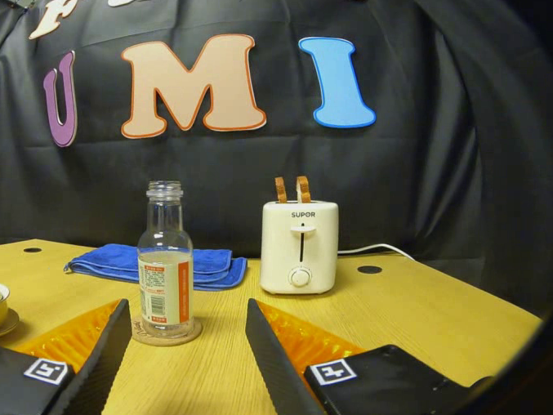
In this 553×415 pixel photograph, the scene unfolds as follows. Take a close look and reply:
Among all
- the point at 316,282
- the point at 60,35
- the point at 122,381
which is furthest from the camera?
the point at 60,35

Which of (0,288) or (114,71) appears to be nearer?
(0,288)

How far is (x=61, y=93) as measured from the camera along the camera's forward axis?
1.687 ft

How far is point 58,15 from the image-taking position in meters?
0.468

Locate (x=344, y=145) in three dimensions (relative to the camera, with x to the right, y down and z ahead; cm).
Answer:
(17.5, -16.5, 61.5)

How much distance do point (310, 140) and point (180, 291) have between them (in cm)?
49.4

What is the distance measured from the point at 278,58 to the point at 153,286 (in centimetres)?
64.6

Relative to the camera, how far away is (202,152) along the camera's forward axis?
1.959 feet

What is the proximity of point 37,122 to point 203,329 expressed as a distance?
2.817ft

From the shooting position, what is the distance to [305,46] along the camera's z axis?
22.63 inches

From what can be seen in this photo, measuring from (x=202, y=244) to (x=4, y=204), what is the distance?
2.567 feet

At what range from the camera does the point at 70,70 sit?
1.646 ft

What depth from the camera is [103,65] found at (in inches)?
21.03

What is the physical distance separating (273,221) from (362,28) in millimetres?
701

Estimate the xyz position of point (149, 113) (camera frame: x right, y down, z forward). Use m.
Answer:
(-0.312, -0.276, 0.568)

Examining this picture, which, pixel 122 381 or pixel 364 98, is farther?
pixel 364 98

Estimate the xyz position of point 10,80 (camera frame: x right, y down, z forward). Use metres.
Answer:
(-0.928, -0.546, 0.450)

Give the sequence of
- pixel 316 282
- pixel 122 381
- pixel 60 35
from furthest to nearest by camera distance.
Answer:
1. pixel 60 35
2. pixel 316 282
3. pixel 122 381

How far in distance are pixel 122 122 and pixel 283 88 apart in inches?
17.25

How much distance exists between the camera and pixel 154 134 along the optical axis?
578 millimetres

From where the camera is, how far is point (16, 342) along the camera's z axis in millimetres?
134

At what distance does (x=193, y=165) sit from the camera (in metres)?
0.600

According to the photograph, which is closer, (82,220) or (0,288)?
(0,288)
